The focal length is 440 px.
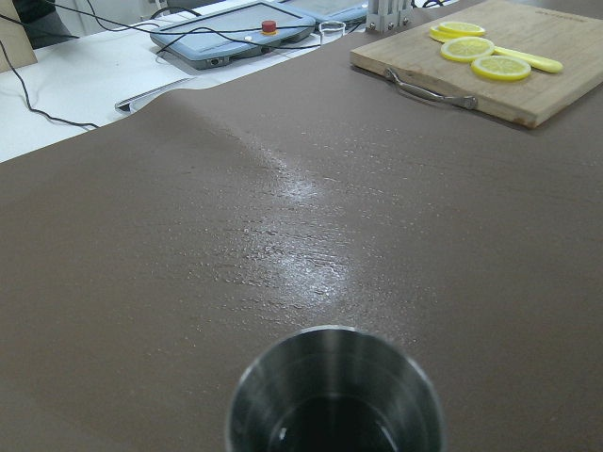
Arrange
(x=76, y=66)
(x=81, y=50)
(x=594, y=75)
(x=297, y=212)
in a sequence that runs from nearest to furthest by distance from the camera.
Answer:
(x=297, y=212) < (x=594, y=75) < (x=76, y=66) < (x=81, y=50)

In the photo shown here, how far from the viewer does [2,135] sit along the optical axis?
665 mm

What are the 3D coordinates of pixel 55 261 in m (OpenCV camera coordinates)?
(-0.169, 0.022, 0.300)

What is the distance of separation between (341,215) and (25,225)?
239 mm

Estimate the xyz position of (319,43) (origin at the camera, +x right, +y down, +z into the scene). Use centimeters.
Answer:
(3.6, -37.5, 88.9)

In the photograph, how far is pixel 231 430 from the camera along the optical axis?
9.3 centimetres

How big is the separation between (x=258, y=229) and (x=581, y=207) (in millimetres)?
238

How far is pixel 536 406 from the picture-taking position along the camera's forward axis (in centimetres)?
21.1

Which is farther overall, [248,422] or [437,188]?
[437,188]

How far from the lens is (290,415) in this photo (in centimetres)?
13.1

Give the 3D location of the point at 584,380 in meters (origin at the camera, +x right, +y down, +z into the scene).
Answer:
(0.142, 0.077, 0.220)

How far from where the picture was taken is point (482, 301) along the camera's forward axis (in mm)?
260

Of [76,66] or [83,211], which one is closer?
[83,211]

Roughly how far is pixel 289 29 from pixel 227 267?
29.15 inches

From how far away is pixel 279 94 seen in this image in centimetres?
49.0

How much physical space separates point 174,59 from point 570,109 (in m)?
0.711

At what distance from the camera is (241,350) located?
0.791 feet

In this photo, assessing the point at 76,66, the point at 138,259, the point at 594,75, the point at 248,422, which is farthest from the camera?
the point at 76,66

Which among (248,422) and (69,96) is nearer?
(248,422)

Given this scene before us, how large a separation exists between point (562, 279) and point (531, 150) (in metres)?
0.155

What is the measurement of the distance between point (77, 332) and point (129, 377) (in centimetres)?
4.9

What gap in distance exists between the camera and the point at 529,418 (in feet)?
0.677

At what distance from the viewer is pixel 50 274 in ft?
0.956
